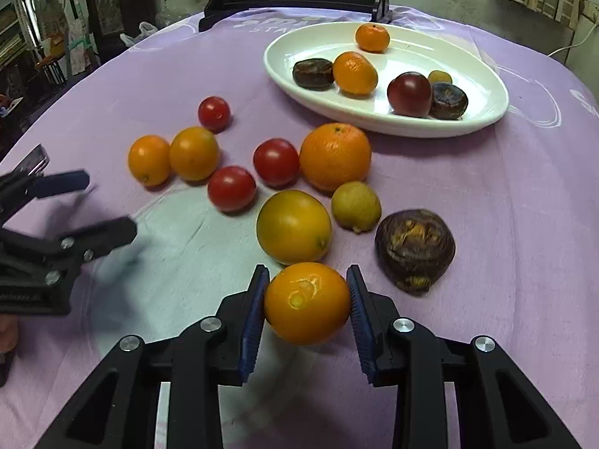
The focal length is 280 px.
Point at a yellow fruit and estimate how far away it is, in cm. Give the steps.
Position in the image: (292, 222)
Opposite edges: (256, 231), (330, 222)
Apparent size = sqrt((330 - 256)^2 + (231 - 222)^2) = 75 px
Physical size: about 3.8 cm
Depth = focal length * physical size / apparent size = 280 * 3.8 / 75 = 14.2 cm
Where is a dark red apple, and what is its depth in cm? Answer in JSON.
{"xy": [410, 90], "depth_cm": 19.4}
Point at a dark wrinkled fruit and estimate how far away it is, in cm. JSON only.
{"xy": [415, 244], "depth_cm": 12.8}
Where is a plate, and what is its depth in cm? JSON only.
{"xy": [413, 49], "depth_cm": 30.9}
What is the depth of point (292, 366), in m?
0.12
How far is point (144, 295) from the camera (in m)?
0.14
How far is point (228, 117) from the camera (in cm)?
22.4
